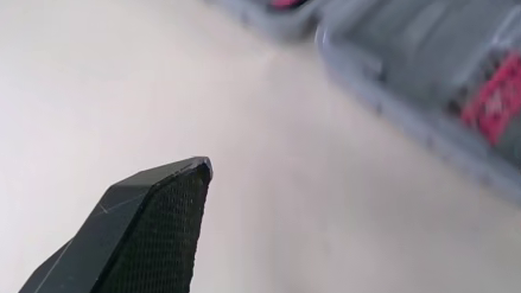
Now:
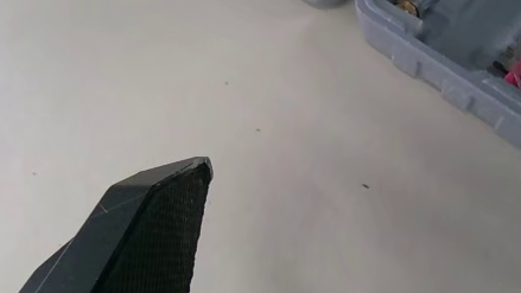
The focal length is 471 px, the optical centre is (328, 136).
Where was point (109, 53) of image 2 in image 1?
[69, 96]
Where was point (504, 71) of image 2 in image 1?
[459, 111]
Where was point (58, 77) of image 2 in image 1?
[15, 121]
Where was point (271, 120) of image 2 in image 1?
[234, 162]
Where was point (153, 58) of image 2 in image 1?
[114, 100]
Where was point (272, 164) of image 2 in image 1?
[236, 207]
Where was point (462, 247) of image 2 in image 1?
[422, 284]
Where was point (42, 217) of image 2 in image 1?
[1, 270]
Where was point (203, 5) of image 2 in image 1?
[164, 44]
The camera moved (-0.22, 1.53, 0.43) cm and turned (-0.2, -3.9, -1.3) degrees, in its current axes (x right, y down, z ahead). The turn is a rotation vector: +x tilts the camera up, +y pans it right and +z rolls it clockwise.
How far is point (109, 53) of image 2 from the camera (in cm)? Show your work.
Match in image 1: (69, 96)
Lens distortion: small
With the camera's turn undone = (69, 96) rotated by (0.2, 3.9, 1.3) degrees = (110, 90)
Parallax in y = 90 - 53 = 37 px
Pixels from centre = 90 - 136 = -46 px
Depth = (focal length · move down - pixels from centre · move ahead) / parallax = (471 · 1.53 - (-46) · 0.43) / 37 = (720.63 - (-19.78)) / 37 = 740.41 / 37 = 20.0 cm
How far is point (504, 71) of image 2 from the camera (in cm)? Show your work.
Match in image 1: (459, 111)
Lens distortion: small
With the camera's turn undone = (459, 111) rotated by (0.2, 3.9, 1.3) degrees = (495, 112)
Parallax in y = 112 - 71 = 41 px
Pixels from centre = 112 - 136 = -24 px
Depth = (focal length · move down - pixels from centre · move ahead) / parallax = (471 · 1.53 - (-24) · 0.43) / 41 = (720.63 - (-10.32)) / 41 = 730.95 / 41 = 17.8 cm
